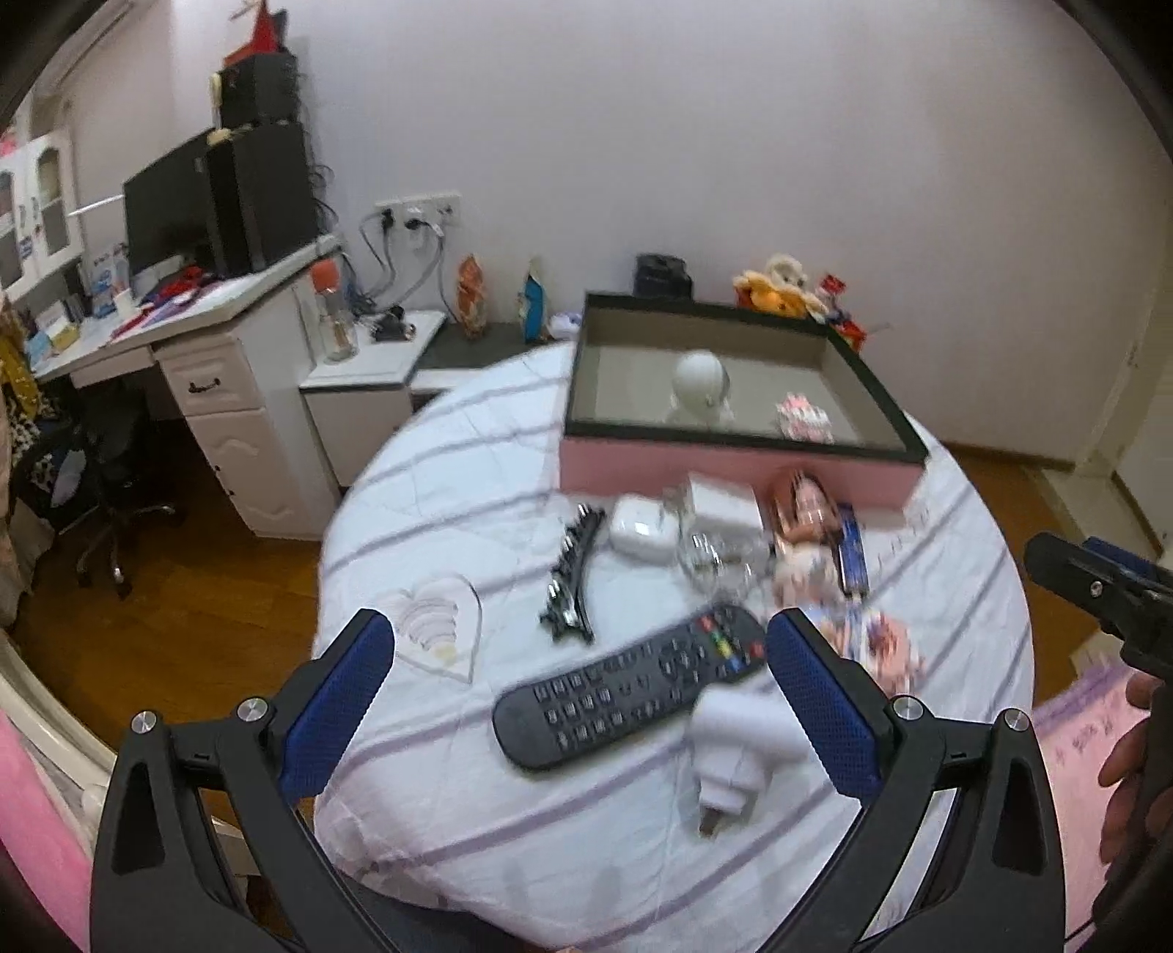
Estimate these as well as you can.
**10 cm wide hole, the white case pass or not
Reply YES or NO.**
YES

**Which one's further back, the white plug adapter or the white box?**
The white box

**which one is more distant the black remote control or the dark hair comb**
The dark hair comb

